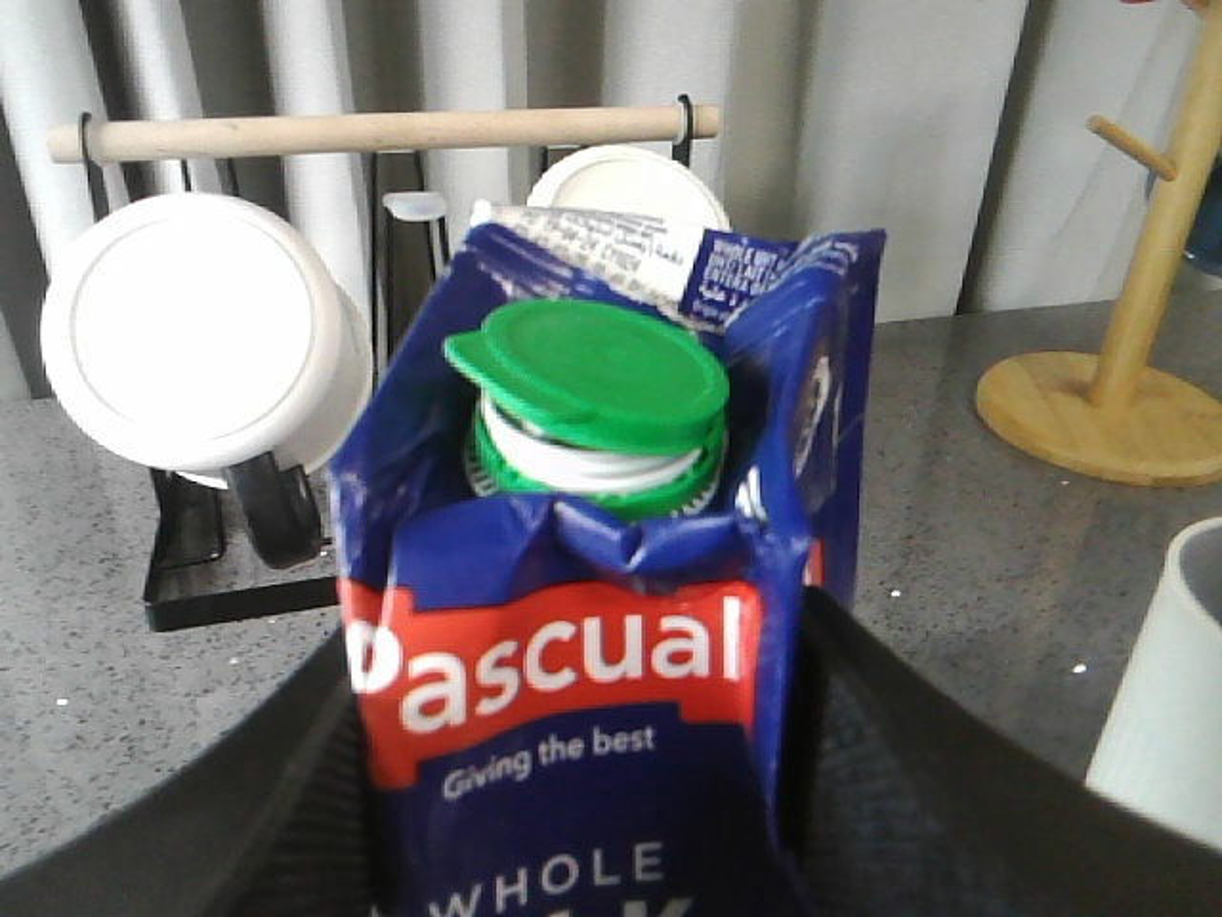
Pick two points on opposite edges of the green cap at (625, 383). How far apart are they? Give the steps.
Physical size ≈ 2.8 cm
Opposite edges: (460, 334), (720, 412)
Size in the image = √((720 - 460)² + (412 - 334)²) = 271 px
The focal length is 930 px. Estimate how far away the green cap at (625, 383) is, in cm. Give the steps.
Depth = focal length × physical size / size in the image = 930 × 2.8 / 271 = 9.6 cm
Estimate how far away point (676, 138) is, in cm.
37.6
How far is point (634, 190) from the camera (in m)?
0.331
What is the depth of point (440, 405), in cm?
9.9
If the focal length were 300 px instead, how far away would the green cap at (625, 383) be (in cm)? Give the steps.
Depth = focal length × physical size / size in the image = 300 × 2.8 / 271 = 3.1 cm
